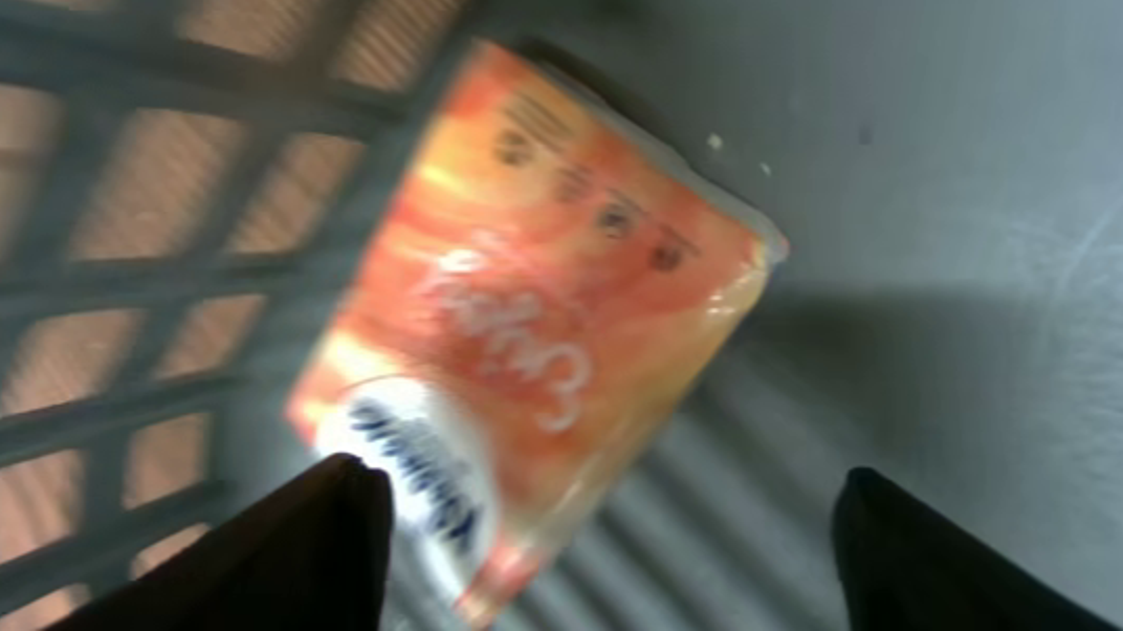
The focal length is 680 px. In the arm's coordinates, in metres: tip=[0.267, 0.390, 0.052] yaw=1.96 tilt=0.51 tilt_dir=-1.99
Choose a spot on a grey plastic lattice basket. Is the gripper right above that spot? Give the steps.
Grey plastic lattice basket: pixel (124, 66)
Spot straight below the gripper: (606, 492)
Error right in the picture ≈ -0.046 m
Error up in the picture ≈ 0.057 m
Picture right, in the arm's axes = (cos(yaw), sin(yaw)) = (cos(1.96), sin(1.96)) = (-0.379, 0.925)
Picture up, in the arm's axes = (-sin(yaw), cos(yaw)) = (-0.925, -0.379)
Move = error right · picture right + error up · picture up = -0.046 · (-0.379, 0.925) + 0.057 · (-0.925, -0.379) = (-0.035, -0.064) m
Goal = tip + move = (0.267, 0.390) + (-0.035, -0.064) = (0.232, 0.326) m
Length of the move = √((-0.035)² + (-0.064)²) = 0.073 m
Lined up (within 0.02 m)? 0.073 ≥ 0.02, so no
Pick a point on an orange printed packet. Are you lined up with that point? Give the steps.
Orange printed packet: pixel (543, 330)
Spot straight below the gripper: (606, 492)
Error right in the picture ≈ -0.009 m
Error up in the picture ≈ 0.023 m
Picture right, in the arm's axes = (cos(yaw), sin(yaw)) = (cos(1.96), sin(1.96)) = (-0.379, 0.925)
Picture up, in the arm's axes = (-sin(yaw), cos(yaw)) = (-0.925, -0.379)
Move = error right · picture right + error up · picture up = -0.009 · (-0.379, 0.925) + 0.023 · (-0.925, -0.379) = (-0.018, -0.017) m
Goal = tip + move = (0.267, 0.390) + (-0.018, -0.017) = (0.249, 0.373) m
Length of the move = √((-0.018)² + (-0.017)²) = 0.025 m
Lined up (within 0.02 m)? 0.025 ≥ 0.02, so no
